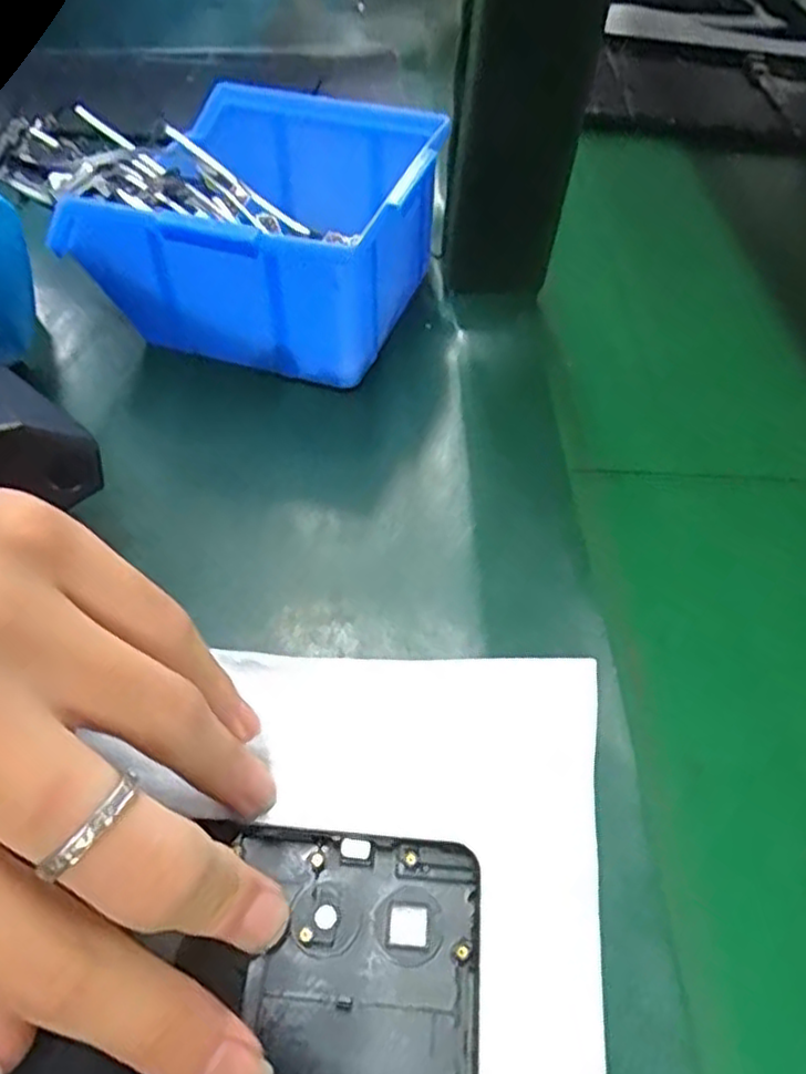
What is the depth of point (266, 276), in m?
0.293
